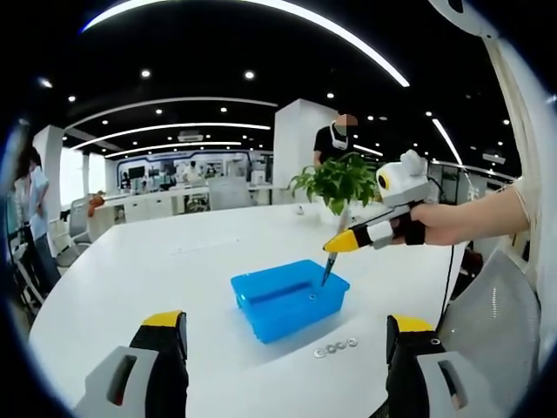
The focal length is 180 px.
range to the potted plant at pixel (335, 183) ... 67.6 cm
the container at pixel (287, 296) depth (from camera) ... 32.5 cm
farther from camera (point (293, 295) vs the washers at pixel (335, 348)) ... point (293, 295)
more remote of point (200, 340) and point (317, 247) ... point (317, 247)
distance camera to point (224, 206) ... 172.0 cm
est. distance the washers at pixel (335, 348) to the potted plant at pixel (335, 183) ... 58.7 cm
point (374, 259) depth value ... 48.3 cm
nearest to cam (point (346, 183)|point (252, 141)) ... point (346, 183)
